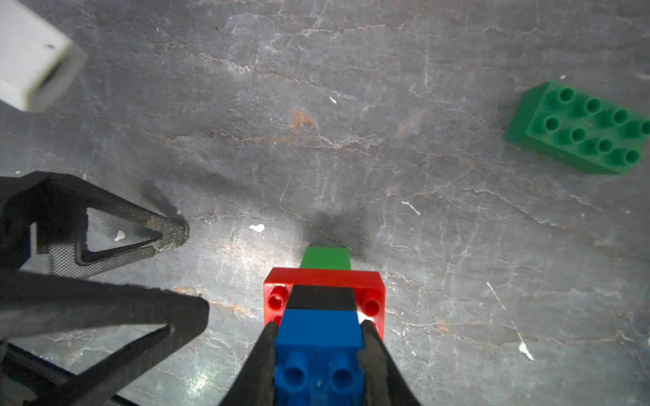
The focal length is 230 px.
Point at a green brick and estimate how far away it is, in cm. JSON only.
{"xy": [321, 258], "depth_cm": 15.3}
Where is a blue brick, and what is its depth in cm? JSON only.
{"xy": [319, 340], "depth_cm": 8.0}
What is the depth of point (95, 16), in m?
0.167
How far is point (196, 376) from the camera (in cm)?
19.7
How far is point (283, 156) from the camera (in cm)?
16.9
